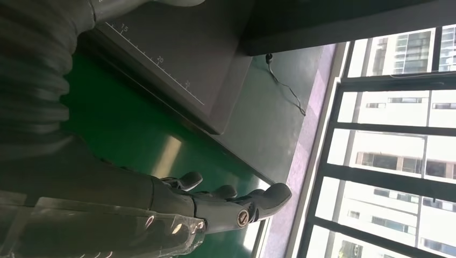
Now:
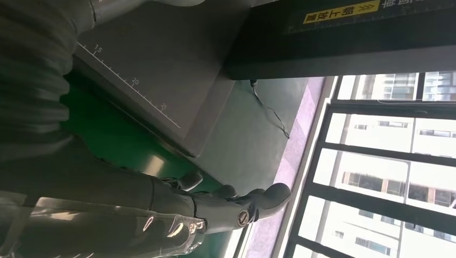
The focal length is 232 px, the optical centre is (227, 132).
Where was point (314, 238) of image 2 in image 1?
[331, 218]
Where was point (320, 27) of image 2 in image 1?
out of view
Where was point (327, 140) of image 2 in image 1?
[339, 120]
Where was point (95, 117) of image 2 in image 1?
[122, 100]
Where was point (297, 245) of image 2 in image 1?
[314, 226]
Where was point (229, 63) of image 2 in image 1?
[247, 38]
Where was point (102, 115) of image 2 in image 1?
[129, 98]
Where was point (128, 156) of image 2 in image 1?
[155, 137]
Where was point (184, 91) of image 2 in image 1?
[205, 68]
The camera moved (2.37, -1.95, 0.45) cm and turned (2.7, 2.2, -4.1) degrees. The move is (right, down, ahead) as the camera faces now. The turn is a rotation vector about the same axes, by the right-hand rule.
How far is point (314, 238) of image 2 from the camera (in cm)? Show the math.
Same point in image 1: (331, 218)
Lens distortion: small
Corrected for the turn = (331, 218) rotated by (-2.7, -2.2, 4.1) degrees = (316, 236)
Parallax in x = 316 - 314 = 2 px, too small to triangulate
Depth ≈ 259.2 cm
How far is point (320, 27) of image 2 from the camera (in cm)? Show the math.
Same point in image 1: out of view, so can't triangulate
Depth ≈ 31.7 cm
